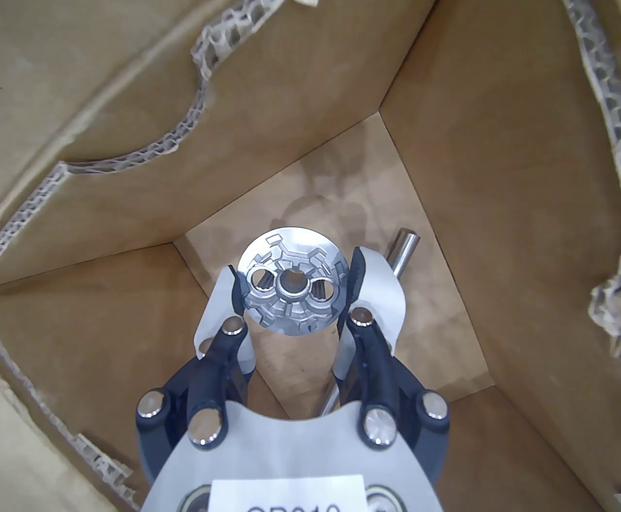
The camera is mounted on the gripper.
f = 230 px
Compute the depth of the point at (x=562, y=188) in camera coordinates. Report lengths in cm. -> About 6.9 centimetres.
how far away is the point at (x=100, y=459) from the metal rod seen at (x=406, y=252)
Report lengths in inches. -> About 9.1 inches apart.
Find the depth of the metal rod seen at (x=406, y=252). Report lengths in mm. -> It's about 201 millimetres away.
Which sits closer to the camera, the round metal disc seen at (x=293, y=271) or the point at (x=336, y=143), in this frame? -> Going with the round metal disc seen at (x=293, y=271).
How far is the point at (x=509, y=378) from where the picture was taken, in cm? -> I'd estimate 18.9 centimetres.
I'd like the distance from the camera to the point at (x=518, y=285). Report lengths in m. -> Close to 0.119 metres.
